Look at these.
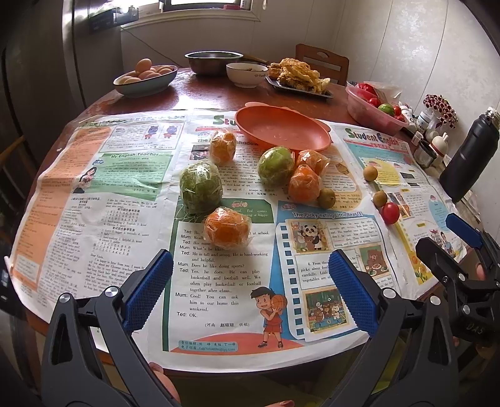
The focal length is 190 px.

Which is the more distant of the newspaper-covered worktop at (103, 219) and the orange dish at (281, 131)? orange dish
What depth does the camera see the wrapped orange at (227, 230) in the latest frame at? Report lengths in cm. 15.1
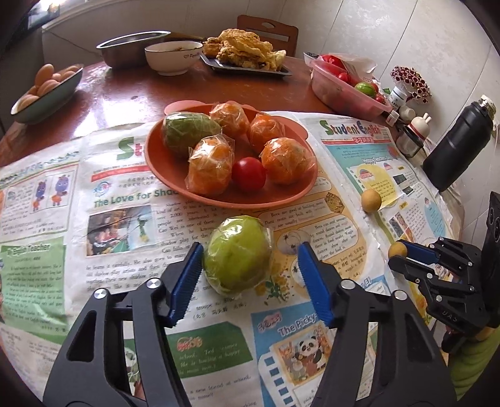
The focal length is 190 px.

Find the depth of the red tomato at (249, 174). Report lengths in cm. 15.1
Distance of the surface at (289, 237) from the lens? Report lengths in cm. 15.4
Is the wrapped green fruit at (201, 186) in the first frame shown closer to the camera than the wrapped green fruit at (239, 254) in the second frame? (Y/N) N
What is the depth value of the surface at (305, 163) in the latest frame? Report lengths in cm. 15.4
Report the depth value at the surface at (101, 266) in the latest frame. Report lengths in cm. 10.2
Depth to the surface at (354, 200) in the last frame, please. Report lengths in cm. 19.8
